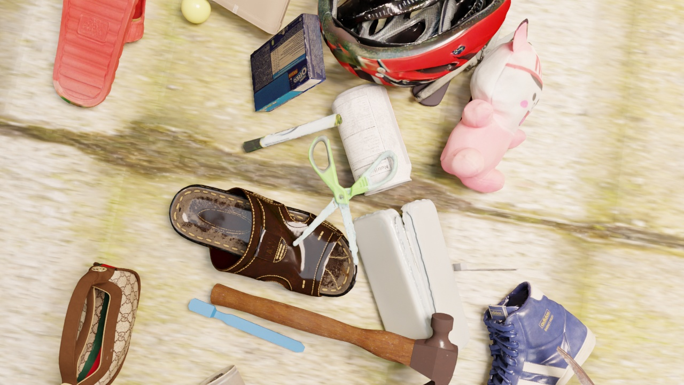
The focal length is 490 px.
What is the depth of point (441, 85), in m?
0.693
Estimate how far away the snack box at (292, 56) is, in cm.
63.2
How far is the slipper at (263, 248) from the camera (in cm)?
64.3
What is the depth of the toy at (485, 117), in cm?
65.4
